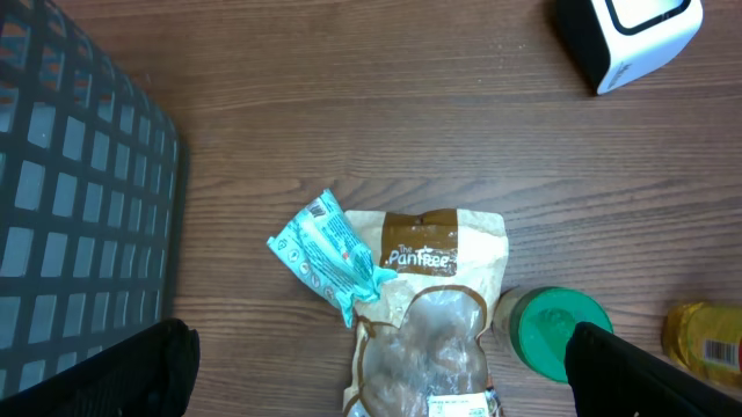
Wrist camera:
Measured sideways from the fingers, the position of the ribbed green lid seen at (552,307) is thirteen centimetres right.
Expressed in the hand's own frame, the displacement to the snack pouch seen at (421,374) is four centimetres right, nineteen centimetres down and fifteen centimetres forward.
The lateral shift required before the jaws line up with the mint-green packet seen at (318,247) is five centimetres left.
The remaining forward travel before the fingers are even with the ribbed green lid seen at (552,307) is fourteen centimetres.
